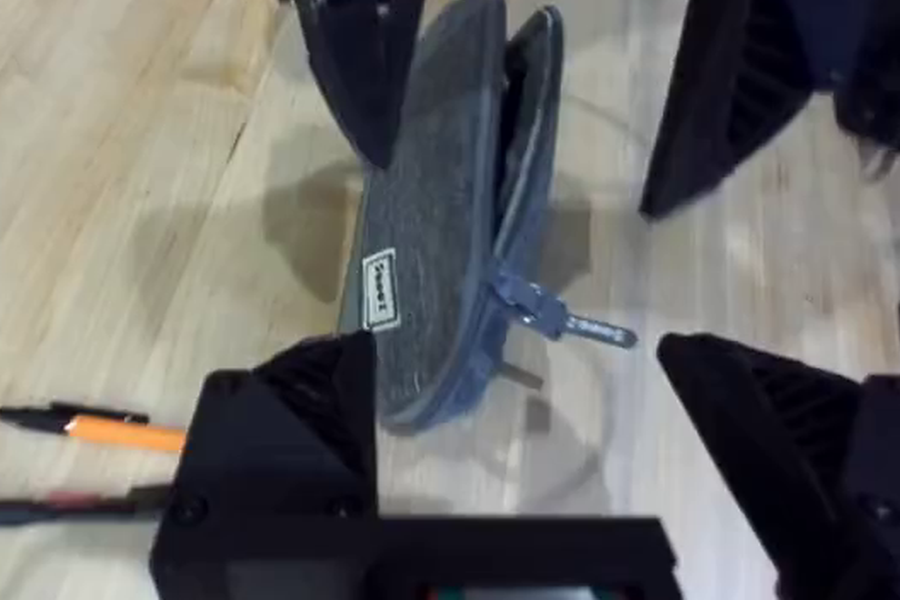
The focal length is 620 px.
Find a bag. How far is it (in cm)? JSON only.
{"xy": [438, 242], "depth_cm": 24.7}
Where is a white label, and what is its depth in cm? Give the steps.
Pixel: (382, 292)
Edges: (380, 251), (380, 329)
Size in the image = 329 − 251 = 78 px
True size ≈ 3.6 cm
Distance = focal length × true size ÷ size in the image = 620 × 3.6 ÷ 78 = 28.6 cm
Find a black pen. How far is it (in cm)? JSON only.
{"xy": [41, 510], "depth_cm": 26.5}
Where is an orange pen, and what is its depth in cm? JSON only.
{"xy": [118, 433], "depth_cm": 27.9}
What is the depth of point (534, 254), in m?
0.267
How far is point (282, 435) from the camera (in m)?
0.122
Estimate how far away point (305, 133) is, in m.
0.363
